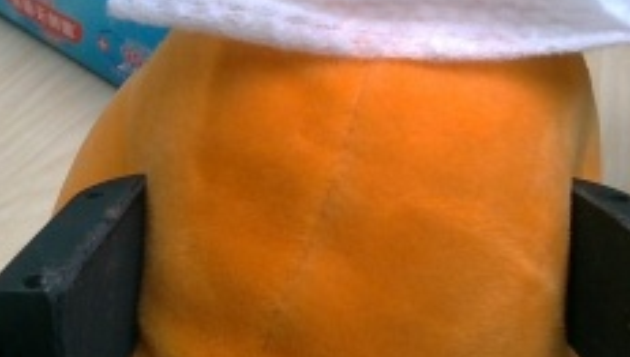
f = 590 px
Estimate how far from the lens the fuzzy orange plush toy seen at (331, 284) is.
That's 7.3 centimetres.

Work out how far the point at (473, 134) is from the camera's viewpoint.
It's about 7.6 centimetres away.

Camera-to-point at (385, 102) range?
It's roughly 7.5 centimetres from the lens.

